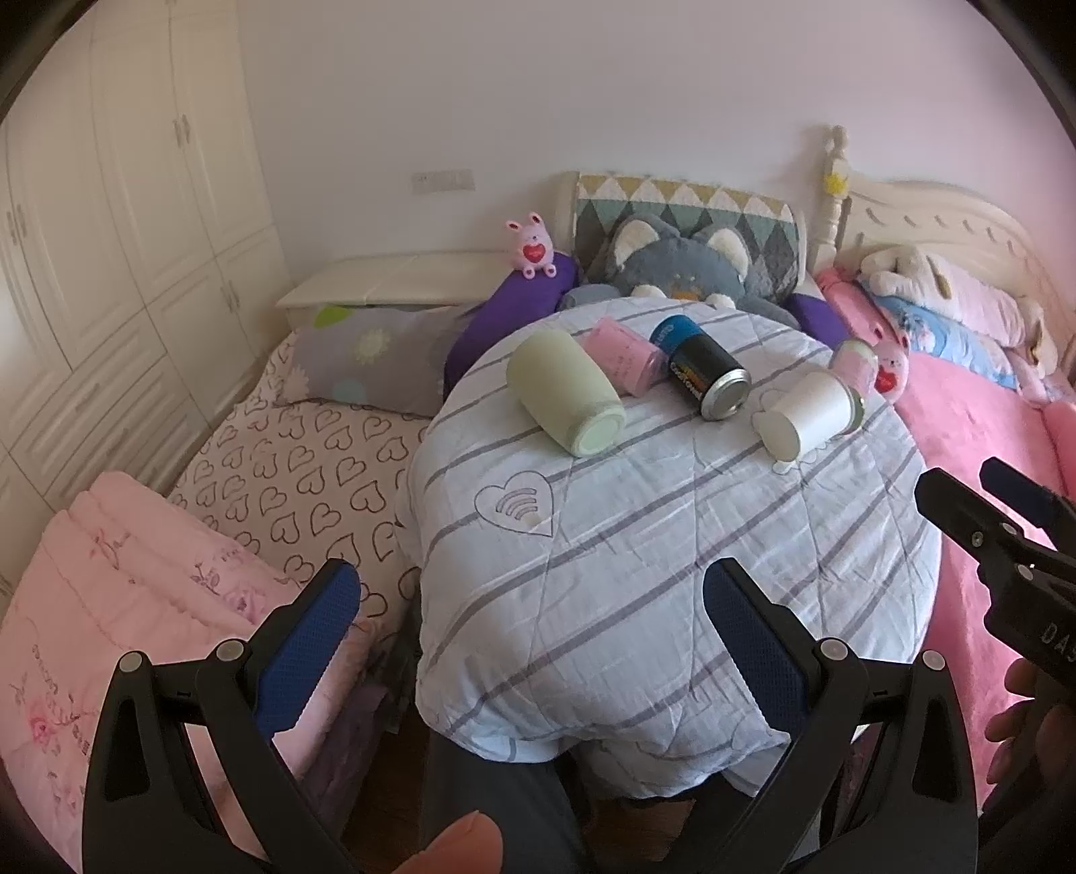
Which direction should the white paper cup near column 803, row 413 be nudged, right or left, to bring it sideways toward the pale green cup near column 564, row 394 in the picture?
Left

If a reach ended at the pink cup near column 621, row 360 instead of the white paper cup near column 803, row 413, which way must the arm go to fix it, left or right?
Right

